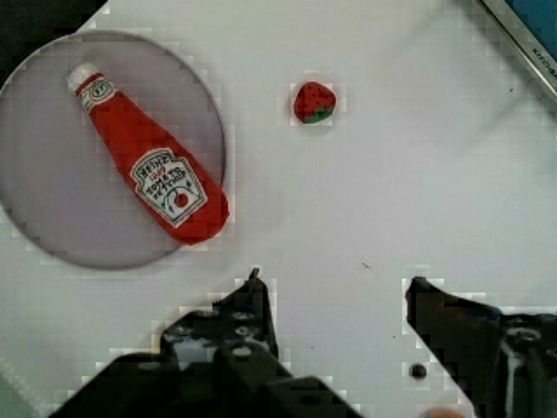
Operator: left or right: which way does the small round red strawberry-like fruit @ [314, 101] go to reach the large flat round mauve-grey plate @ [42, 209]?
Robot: Left
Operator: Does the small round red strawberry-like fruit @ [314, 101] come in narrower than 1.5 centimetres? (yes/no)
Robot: No
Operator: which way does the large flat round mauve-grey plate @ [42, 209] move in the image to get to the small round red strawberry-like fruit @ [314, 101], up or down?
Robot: Up
